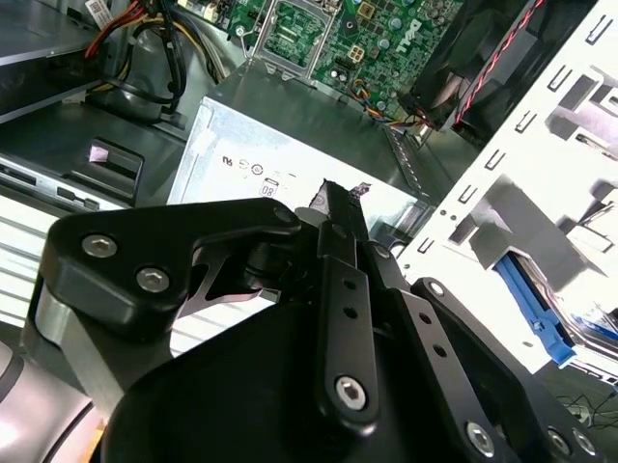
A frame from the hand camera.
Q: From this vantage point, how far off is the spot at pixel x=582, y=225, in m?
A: 0.392
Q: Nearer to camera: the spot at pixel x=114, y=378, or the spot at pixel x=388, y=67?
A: spot at pixel x=114, y=378
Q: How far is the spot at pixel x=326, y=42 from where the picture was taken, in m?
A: 0.303
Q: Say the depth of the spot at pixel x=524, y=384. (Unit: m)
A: 0.086
